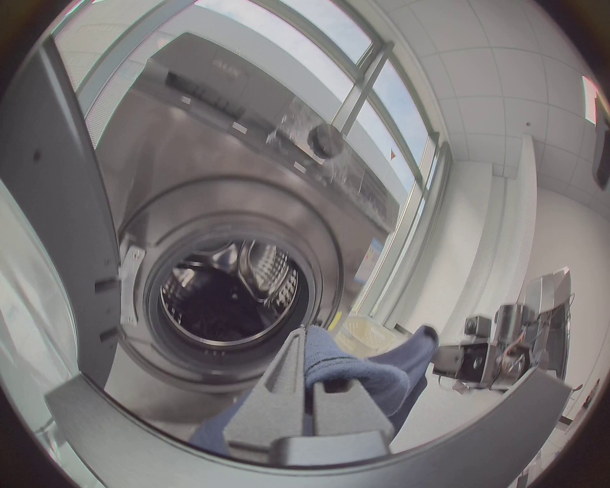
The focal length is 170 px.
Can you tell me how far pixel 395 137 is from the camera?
4.545 ft

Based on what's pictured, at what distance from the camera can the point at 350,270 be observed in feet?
1.214

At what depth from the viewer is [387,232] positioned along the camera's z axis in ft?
1.312

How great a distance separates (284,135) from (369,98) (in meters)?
1.507

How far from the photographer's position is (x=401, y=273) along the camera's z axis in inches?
74.68

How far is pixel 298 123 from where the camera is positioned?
209mm

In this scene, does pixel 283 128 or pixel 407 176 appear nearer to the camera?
pixel 283 128

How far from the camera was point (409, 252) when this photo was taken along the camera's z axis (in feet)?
6.265

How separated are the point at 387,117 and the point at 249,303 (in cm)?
183.6

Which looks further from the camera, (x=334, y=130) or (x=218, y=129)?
(x=334, y=130)

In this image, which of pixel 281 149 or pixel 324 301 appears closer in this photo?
pixel 281 149

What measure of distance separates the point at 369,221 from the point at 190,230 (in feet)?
1.106

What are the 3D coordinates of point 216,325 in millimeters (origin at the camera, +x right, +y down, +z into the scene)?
(-245, 229, 399)

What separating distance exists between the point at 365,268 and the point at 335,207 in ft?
0.629

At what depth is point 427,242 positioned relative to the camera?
1.882 m

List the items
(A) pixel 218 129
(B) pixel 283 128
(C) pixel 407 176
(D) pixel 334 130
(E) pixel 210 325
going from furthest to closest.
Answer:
(C) pixel 407 176 > (E) pixel 210 325 > (D) pixel 334 130 > (B) pixel 283 128 > (A) pixel 218 129

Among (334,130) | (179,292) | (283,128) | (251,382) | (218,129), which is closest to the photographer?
(218,129)

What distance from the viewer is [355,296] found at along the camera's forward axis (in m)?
0.413

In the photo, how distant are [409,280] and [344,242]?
2098mm

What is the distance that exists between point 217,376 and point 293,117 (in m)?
0.511

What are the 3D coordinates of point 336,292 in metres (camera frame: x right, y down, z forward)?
(0.075, 0.114, 0.374)

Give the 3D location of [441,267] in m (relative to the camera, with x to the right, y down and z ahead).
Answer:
(1.808, 0.321, 1.775)

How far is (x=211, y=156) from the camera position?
175 mm
